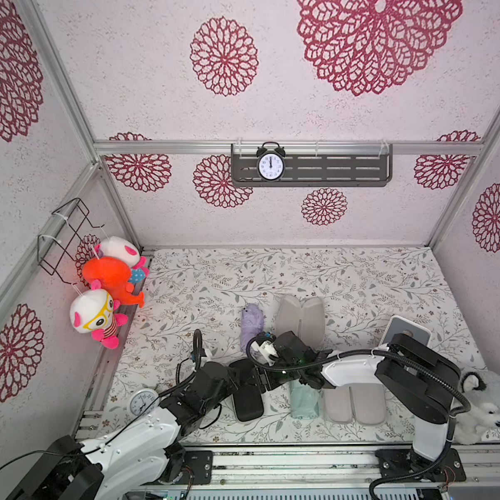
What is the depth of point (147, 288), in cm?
111.6
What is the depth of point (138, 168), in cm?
101.9
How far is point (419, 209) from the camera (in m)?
1.156
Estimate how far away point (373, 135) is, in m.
0.938
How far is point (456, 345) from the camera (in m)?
0.972
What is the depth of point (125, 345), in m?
0.974
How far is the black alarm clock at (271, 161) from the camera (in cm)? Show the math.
Endpoints: (271, 141), (271, 181)
Physical span ≈ 12.0 cm
Apparent span = 181 - 141 = 40 px
Focal length ≈ 310 px
Distance from the camera = focal length · physical span / apparent span = 310 · 12.0 / 40 = 93.0 cm
